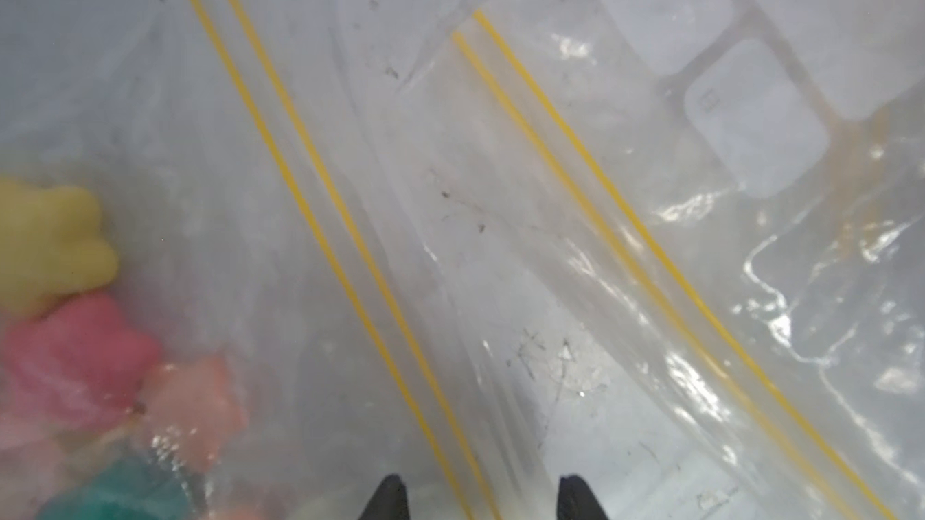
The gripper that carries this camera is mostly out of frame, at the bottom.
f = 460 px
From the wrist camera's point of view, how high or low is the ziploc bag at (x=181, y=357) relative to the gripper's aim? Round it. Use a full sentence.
Seen from the wrist camera, the ziploc bag at (x=181, y=357) sits off the gripper axis vertically, at 1 inch up.

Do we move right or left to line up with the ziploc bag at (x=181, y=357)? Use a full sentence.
Compared with the jaws, the ziploc bag at (x=181, y=357) is off to the left.

